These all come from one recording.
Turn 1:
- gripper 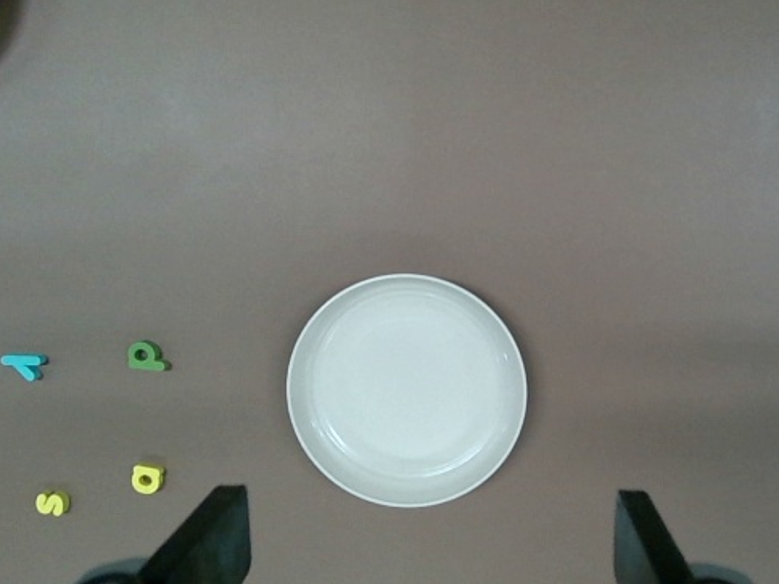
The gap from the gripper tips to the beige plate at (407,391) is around 0.37 m.
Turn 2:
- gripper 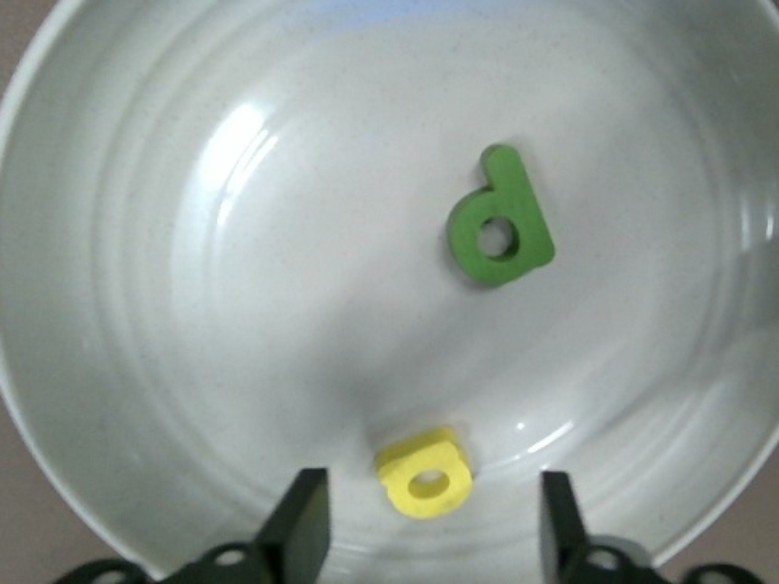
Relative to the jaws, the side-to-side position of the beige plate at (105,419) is 0.08 m left.
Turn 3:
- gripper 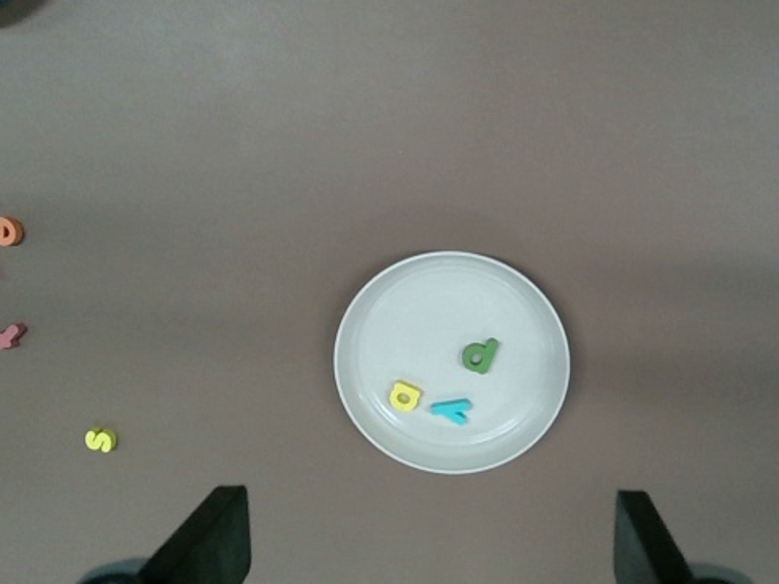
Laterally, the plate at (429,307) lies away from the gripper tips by 0.03 m left.
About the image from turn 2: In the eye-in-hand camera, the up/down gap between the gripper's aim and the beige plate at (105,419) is 0.03 m up.
